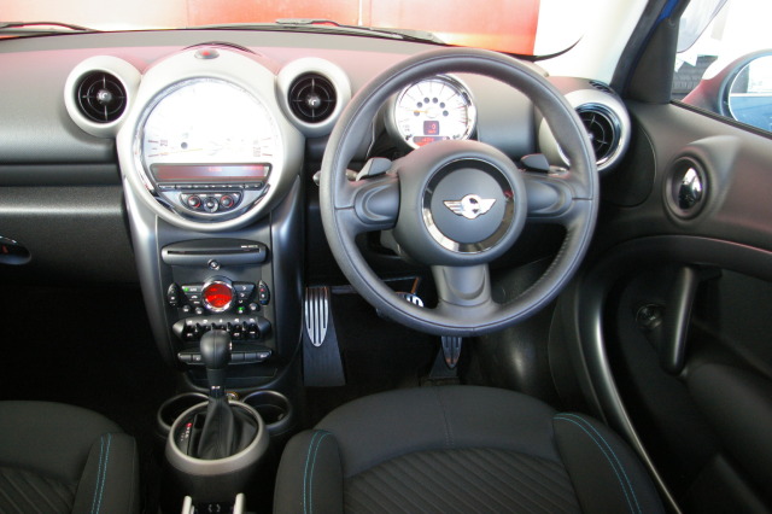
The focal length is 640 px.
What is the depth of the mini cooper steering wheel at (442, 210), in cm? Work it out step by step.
Opposite edges: (458, 47), (458, 336)
True span ~ 38.2 cm
Span in pixels = 336 - 47 = 289 px
Distance from the camera = focal length * true span / span in pixels = 640 * 38.2 / 289 = 84.6 cm
